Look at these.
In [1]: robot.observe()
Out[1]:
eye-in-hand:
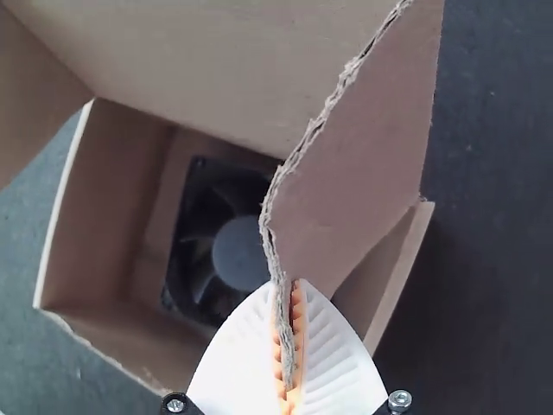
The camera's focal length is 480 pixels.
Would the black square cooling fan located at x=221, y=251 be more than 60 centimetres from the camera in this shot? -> No.
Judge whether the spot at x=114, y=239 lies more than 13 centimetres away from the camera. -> Yes.
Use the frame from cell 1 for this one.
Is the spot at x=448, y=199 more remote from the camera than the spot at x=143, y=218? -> No.
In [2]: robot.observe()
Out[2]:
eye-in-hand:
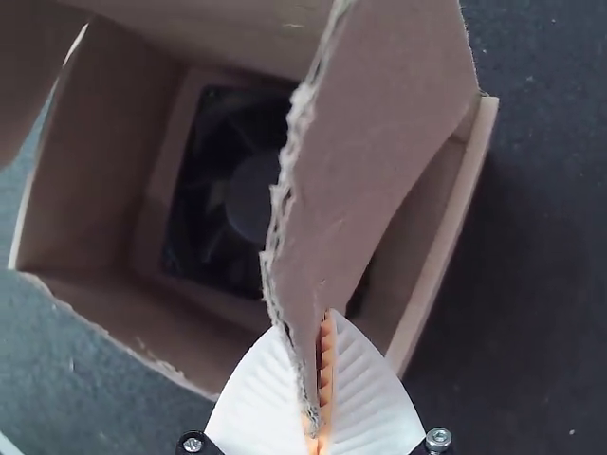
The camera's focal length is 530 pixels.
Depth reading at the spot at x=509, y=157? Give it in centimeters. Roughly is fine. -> ~23 centimetres.
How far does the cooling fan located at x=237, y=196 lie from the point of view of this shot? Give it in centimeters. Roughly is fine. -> ~23 centimetres.
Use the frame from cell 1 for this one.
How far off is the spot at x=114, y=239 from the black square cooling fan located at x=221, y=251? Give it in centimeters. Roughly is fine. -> ~8 centimetres.
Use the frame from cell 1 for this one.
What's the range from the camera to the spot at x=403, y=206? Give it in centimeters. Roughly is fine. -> ~18 centimetres.
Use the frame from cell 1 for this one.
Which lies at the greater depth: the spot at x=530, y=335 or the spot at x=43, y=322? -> The spot at x=43, y=322.
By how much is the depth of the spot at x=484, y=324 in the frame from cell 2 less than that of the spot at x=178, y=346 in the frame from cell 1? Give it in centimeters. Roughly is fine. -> 4 centimetres.
